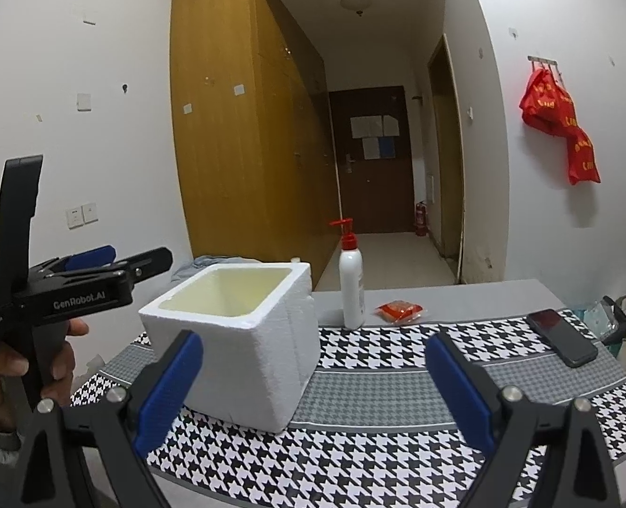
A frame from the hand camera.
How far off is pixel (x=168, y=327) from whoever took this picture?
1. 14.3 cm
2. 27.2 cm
2
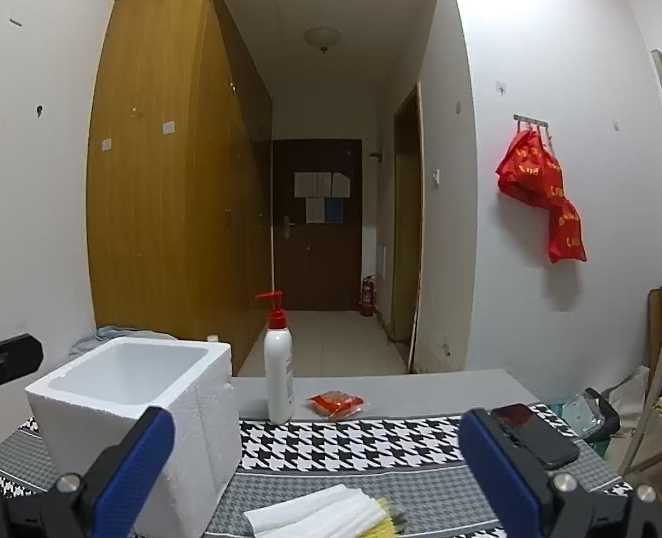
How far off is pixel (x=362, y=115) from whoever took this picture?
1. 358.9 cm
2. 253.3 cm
1
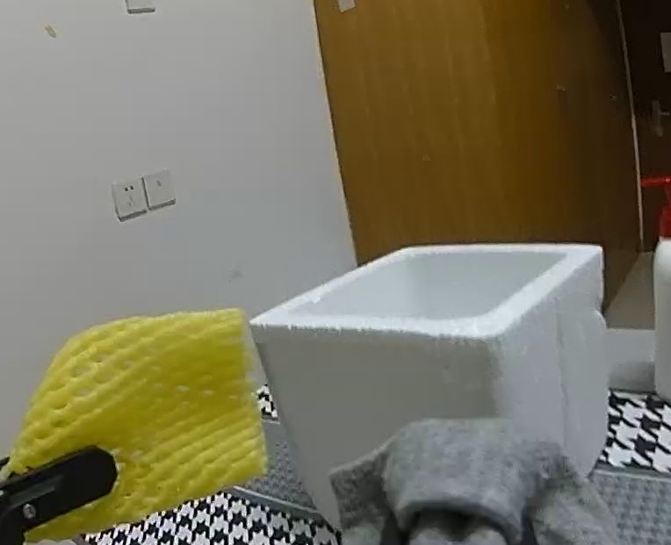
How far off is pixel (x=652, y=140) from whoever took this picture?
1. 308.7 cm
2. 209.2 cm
1
